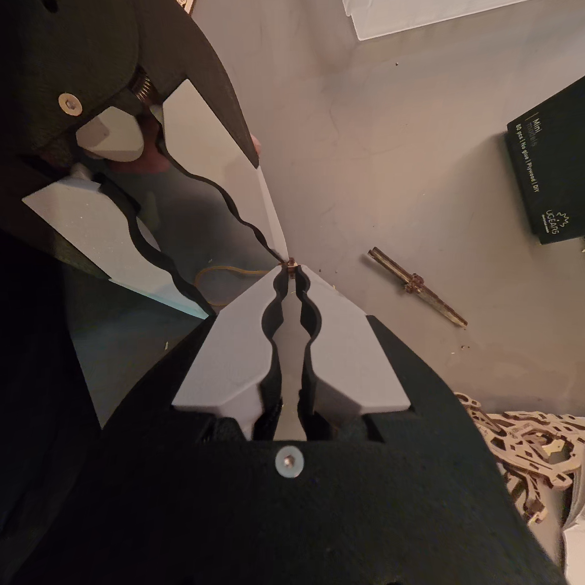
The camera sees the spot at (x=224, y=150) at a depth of 10.8 centimeters.
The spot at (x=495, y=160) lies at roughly 19.0 centimeters from the camera.
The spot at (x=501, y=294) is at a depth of 18.9 centimeters.
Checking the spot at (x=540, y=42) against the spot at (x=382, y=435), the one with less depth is the spot at (x=382, y=435).
